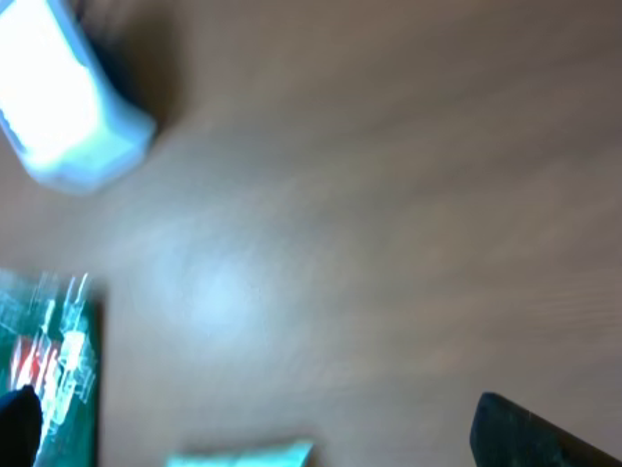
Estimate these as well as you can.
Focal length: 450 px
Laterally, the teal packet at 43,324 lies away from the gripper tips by two hundred millimetres left.
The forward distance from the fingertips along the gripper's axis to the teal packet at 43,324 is two hundred seventy-seven millimetres.
